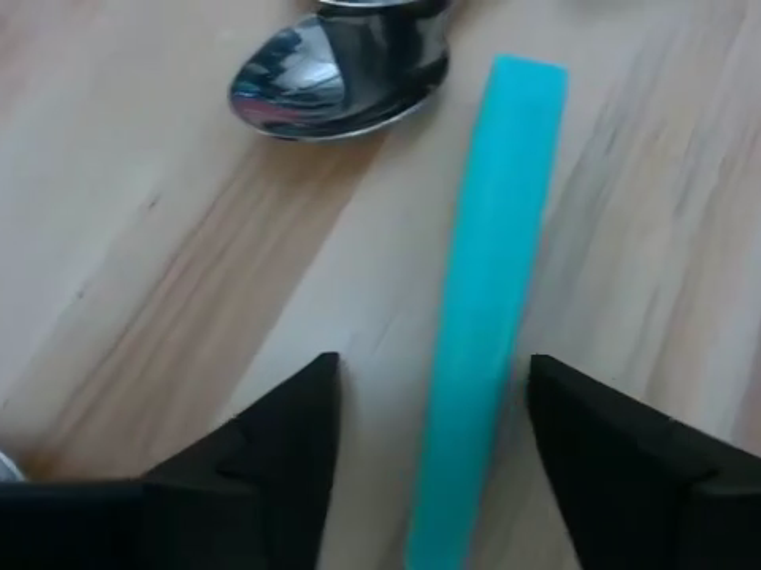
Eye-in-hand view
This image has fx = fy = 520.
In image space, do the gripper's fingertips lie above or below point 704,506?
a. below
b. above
b.
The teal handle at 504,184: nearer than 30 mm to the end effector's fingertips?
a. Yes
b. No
b.
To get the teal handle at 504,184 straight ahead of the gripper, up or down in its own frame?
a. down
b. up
b.
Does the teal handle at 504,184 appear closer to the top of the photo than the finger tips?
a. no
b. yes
b.
